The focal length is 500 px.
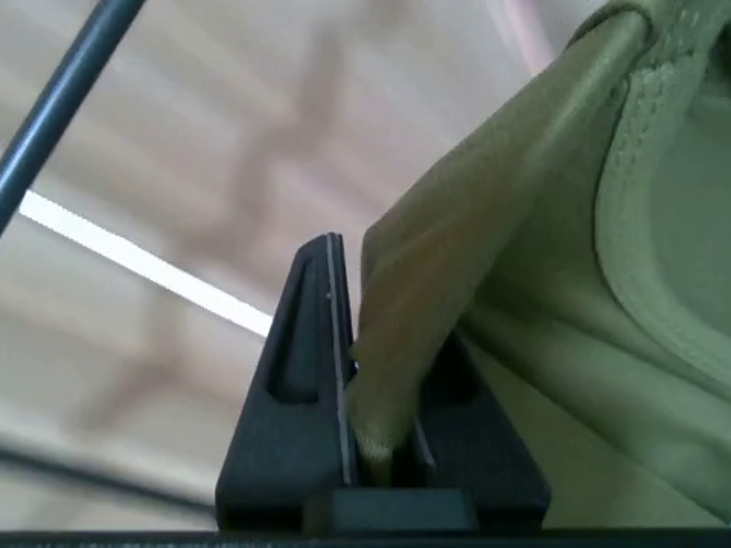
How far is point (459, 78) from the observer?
2.510ft

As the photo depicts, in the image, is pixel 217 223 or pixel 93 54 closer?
pixel 93 54

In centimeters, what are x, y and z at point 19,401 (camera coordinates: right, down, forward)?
(-39.2, 14.4, 52.6)

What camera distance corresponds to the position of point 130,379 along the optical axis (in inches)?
24.71

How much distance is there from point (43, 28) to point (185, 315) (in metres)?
0.350

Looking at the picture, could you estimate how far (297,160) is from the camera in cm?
65.5

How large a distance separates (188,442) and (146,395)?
0.292 feet

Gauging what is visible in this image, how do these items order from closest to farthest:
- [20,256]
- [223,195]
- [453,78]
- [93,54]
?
[93,54] < [20,256] < [223,195] < [453,78]

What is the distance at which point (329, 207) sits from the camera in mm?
687

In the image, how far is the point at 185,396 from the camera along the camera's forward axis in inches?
26.83

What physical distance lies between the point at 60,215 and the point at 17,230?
1.81 inches

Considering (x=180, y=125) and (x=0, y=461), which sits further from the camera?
(x=180, y=125)

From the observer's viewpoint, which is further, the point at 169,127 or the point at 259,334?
the point at 259,334

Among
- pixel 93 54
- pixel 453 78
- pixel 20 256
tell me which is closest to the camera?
pixel 93 54

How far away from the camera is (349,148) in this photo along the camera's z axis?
2.301 feet

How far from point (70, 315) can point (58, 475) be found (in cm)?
28.9

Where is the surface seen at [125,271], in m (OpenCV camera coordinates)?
(-0.281, -0.003, 0.559)

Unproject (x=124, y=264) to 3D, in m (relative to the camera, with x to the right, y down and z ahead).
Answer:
(-0.281, -0.012, 0.556)

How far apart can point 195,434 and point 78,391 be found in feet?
0.566

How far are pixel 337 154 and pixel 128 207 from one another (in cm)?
28.7

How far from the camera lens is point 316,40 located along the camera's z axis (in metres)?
0.627

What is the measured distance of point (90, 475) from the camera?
0.347 metres

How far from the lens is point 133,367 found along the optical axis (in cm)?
63.3
